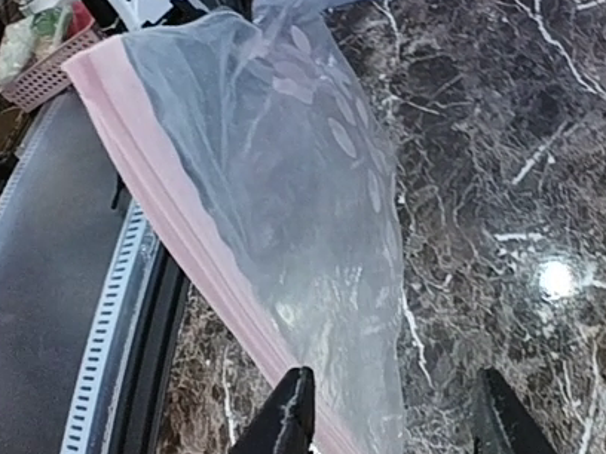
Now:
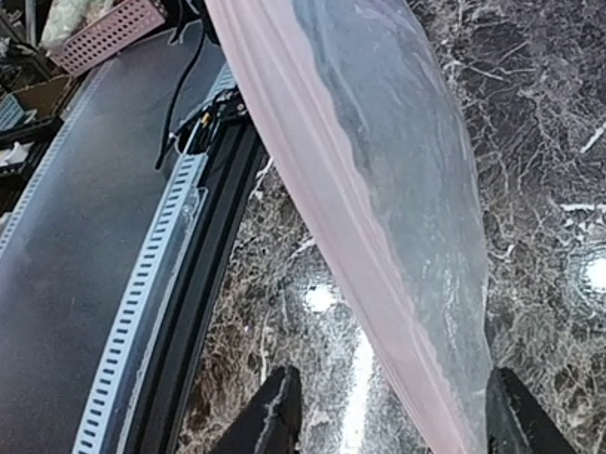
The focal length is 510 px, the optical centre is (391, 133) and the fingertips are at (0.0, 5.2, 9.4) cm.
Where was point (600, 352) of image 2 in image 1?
[535, 372]
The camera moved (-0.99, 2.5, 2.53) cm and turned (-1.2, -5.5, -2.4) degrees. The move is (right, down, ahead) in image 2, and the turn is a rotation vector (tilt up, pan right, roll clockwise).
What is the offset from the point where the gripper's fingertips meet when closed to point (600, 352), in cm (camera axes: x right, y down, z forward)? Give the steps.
Match in image 1: (535, 372)
Lens distortion: too large to triangulate
Depth ~ 29.0 cm
Right of the camera ~ 13.5 cm
Down from the camera ~ 14.2 cm
From the fingertips = (right, down, depth) - fingertips = (13.5, 14.2, 29.0) - (0.0, 5.2, 9.4) = (13.5, 9.0, 19.6) cm
If I closed now, would that point be between the fingertips? no
